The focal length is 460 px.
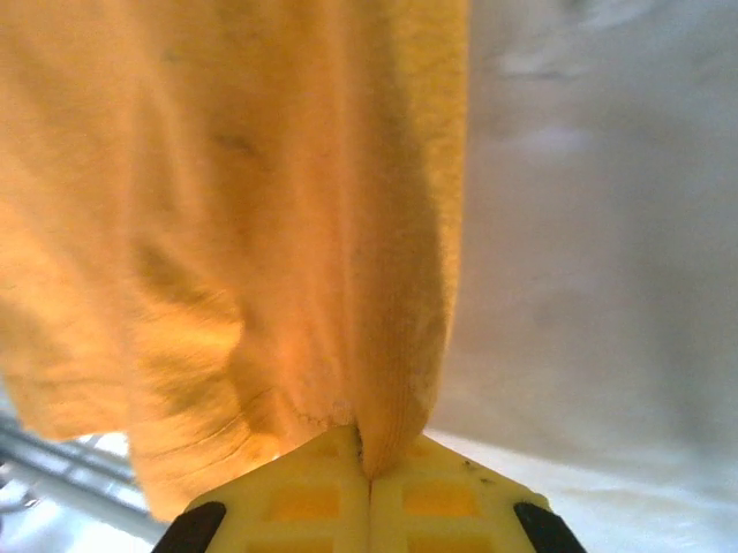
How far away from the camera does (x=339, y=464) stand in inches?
2.94

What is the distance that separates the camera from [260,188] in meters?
0.106

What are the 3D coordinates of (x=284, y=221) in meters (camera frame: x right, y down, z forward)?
(-0.020, -0.014, 0.106)

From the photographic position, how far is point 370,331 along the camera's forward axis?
0.087m

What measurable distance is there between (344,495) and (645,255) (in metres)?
0.056

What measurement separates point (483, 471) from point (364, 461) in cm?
1.9

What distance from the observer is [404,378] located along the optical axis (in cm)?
8.5

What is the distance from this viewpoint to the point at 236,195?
0.353 ft

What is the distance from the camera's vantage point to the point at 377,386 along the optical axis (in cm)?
8.6

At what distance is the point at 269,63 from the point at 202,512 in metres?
0.083

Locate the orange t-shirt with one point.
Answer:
[232,230]

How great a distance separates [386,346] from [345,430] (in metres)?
0.019

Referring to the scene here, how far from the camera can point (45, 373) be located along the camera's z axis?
0.148 m

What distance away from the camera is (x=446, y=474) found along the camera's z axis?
0.235ft

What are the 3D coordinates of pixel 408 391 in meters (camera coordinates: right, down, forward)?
(0.007, 0.021, 0.085)
